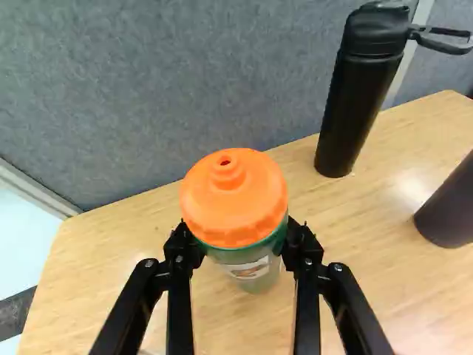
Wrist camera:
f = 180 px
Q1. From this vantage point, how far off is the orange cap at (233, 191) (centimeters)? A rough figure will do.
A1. 9 centimeters.

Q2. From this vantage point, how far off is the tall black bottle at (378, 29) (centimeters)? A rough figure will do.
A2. 17 centimeters.

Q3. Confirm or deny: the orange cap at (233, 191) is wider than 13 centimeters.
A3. No.

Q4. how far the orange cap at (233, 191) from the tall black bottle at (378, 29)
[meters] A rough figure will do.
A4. 0.23 meters.

